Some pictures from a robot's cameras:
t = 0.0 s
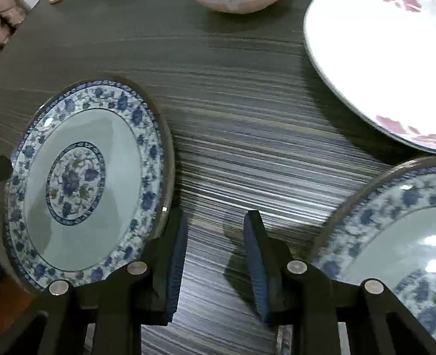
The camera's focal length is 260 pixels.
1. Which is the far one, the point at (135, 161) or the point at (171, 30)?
point at (171, 30)
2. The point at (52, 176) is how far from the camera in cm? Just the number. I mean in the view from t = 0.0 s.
20.3
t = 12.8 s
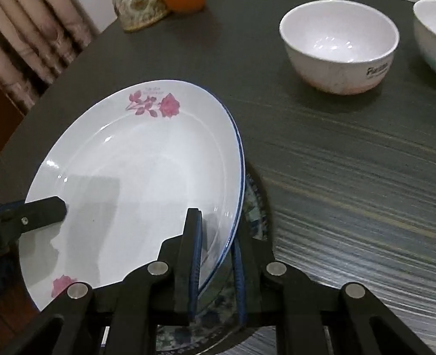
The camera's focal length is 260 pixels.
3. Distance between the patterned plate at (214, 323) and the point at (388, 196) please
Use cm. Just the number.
15.6
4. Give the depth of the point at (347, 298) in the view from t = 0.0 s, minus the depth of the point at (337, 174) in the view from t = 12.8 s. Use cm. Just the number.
-12.5
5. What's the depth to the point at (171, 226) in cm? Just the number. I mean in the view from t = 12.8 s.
14.3
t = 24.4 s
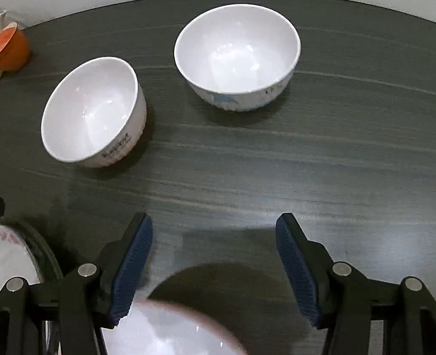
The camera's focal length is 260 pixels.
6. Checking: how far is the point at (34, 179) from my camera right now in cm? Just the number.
27.6
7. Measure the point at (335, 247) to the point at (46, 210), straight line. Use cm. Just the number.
31.2
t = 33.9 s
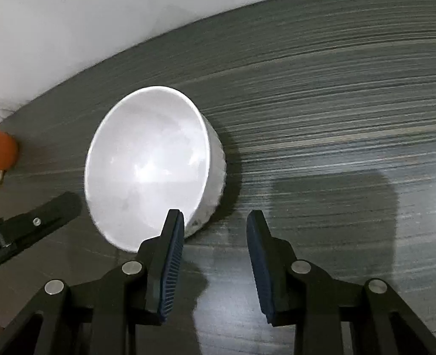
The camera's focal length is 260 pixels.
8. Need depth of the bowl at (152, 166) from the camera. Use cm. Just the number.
23.0
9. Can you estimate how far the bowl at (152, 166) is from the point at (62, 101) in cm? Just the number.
25.3
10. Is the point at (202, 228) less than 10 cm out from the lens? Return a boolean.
False
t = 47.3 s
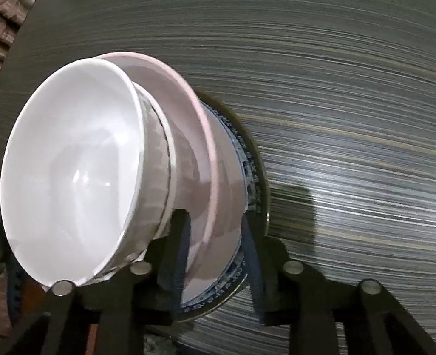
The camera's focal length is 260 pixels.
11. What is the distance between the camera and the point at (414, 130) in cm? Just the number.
17.7
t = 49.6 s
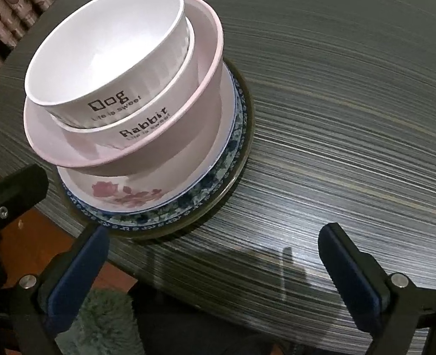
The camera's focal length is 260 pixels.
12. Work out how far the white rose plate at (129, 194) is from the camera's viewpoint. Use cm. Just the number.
17.6
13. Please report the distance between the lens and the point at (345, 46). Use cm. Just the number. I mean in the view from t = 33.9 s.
18.5
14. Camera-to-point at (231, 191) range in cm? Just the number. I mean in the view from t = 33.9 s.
21.3
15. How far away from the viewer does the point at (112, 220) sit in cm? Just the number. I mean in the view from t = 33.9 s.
20.6
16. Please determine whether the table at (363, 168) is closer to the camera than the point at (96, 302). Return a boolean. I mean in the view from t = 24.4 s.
False
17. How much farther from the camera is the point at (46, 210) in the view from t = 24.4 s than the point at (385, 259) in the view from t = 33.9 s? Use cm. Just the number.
10.5
